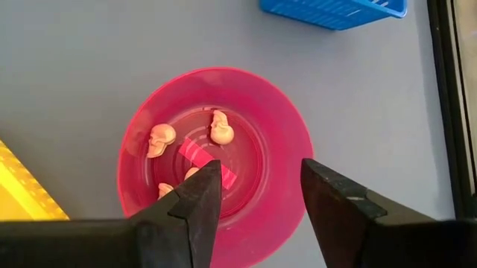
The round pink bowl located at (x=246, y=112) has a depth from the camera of eighteen centimetres.
